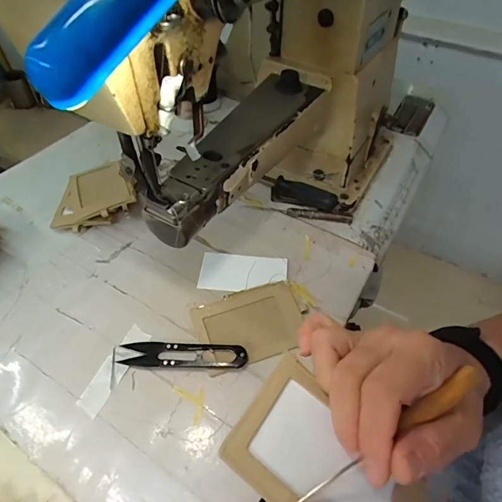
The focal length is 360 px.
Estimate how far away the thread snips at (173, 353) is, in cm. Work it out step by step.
Endpoints: (115, 360), (246, 363)
Physical span ~ 12.5 cm
Span in pixels = sqrt((246 - 115)**2 + (363 - 360)**2) = 131 px
Distance from the camera = focal length * physical span / span in pixels = 360 * 12.5 / 131 = 34.4 cm
